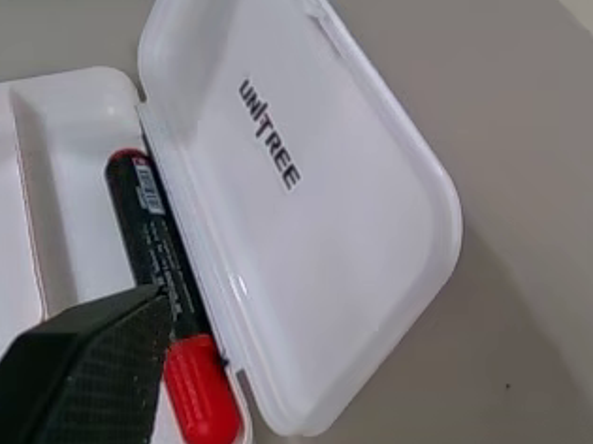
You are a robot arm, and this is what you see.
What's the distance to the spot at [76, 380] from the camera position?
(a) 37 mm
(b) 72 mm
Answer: b
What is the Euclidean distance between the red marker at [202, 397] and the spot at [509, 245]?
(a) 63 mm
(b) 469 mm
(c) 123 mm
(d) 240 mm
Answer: c
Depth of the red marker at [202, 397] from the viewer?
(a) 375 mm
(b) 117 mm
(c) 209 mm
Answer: c
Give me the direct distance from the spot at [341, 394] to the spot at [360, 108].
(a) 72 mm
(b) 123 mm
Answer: a
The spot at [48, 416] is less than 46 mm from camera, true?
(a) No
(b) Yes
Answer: a
